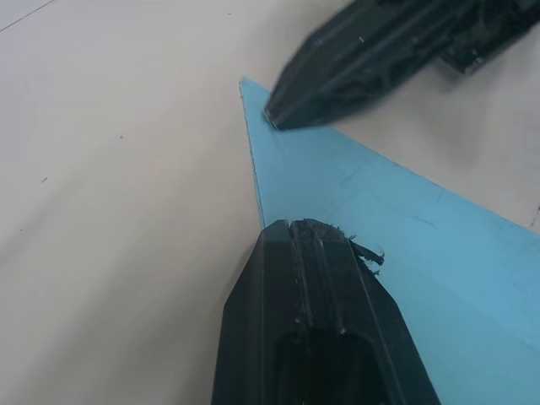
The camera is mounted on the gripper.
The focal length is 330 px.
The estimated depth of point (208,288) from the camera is 8.9 cm.
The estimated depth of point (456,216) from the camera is 10.2 cm.
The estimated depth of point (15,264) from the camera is 8.9 cm.
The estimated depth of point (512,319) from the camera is 8.8 cm.
